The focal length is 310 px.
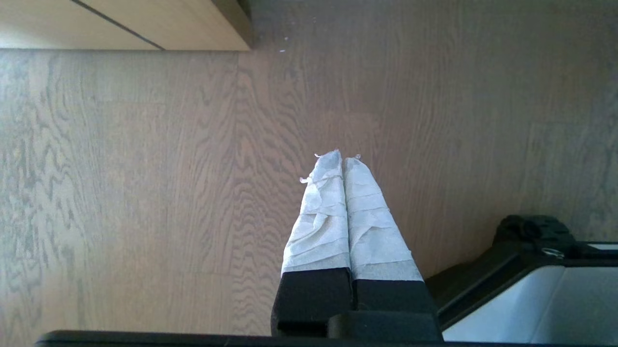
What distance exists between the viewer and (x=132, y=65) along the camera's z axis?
58.5 cm

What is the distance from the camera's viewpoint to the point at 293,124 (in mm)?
590

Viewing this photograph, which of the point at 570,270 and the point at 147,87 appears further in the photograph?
the point at 147,87

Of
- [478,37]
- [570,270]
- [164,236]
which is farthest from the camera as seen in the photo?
[164,236]

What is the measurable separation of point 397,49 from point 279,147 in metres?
0.280

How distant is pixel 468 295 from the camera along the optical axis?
0.377 meters

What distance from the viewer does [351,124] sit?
58.6 centimetres

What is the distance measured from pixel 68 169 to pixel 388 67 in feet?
2.131

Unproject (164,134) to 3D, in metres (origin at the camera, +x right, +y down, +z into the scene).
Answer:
(-0.279, -0.084, 0.600)

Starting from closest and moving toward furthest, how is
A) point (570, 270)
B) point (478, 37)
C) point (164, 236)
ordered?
1. point (570, 270)
2. point (478, 37)
3. point (164, 236)

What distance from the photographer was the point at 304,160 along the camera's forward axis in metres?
0.598

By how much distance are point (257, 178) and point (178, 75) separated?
0.790ft

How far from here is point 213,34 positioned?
47.5 cm

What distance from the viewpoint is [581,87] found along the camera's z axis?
56.7 cm

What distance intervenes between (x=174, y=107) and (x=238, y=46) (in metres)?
0.172

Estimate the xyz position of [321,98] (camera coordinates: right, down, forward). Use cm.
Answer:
(2.1, -14.8, 58.1)

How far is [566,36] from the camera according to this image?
21.93 inches

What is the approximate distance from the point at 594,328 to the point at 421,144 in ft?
1.144

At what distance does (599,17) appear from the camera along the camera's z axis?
0.552 m

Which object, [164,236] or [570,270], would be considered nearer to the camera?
[570,270]

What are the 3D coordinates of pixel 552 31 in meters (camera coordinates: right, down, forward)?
(0.432, -0.263, 0.556)

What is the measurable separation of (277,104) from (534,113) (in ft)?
1.556
